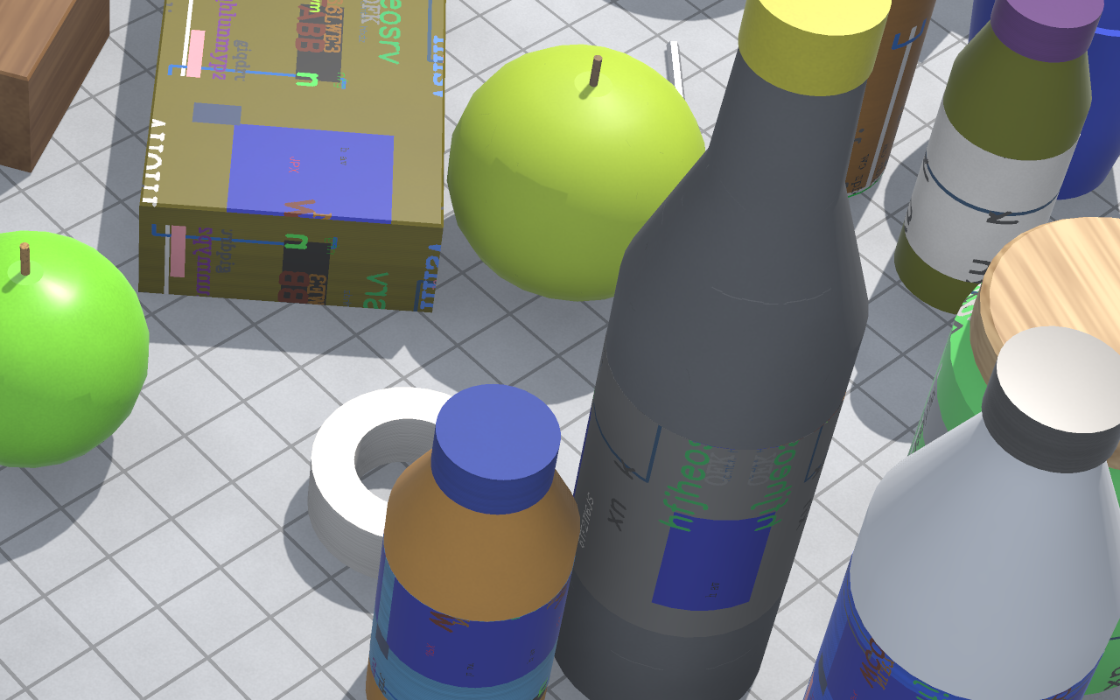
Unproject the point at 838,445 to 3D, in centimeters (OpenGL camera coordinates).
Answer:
(8.3, -2.8, -78.0)

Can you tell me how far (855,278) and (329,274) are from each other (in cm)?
22.0

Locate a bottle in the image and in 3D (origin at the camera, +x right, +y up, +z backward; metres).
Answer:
(724,373), at (0.038, -0.005, -0.602)

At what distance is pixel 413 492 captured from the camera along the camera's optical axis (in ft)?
2.093

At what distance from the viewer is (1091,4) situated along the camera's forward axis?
0.753 metres

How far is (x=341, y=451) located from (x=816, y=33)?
23.6 cm

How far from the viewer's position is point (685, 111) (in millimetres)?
779

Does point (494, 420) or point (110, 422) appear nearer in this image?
point (494, 420)

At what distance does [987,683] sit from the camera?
22.82 inches

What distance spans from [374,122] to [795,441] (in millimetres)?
222

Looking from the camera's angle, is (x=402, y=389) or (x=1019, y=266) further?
(x=402, y=389)

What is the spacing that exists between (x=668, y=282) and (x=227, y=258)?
0.213 meters

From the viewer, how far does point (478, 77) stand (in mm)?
869

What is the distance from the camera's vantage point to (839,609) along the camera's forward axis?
0.612 metres

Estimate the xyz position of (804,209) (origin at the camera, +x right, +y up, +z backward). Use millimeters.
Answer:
(54, 31, -583)

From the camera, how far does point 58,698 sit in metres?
0.686

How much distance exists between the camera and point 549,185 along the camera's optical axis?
2.475 feet

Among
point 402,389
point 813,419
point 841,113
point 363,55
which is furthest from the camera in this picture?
point 363,55
